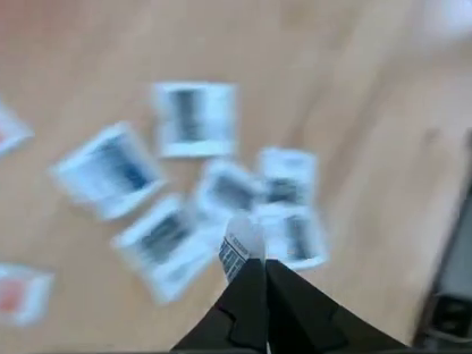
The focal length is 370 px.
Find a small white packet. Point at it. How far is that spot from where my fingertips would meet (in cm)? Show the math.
Where the fingertips would meet: pixel (260, 272), depth ≈ 11.0 cm
Small white packet: pixel (194, 103), depth ≈ 24.7 cm
Ahead = object depth − fingertip depth = 24.7 − 11.0 = 13.7 cm
Right of the fingertips ≈ -3.2 cm
Down from the fingertips ≈ -8.9 cm
Straight-line distance = √(ahead² + right² + down²) = √(13.7² + (-3.2)² + (-8.9)²) = 16.6 cm
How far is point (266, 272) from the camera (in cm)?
9.5
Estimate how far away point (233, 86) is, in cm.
26.5
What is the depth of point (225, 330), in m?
0.064
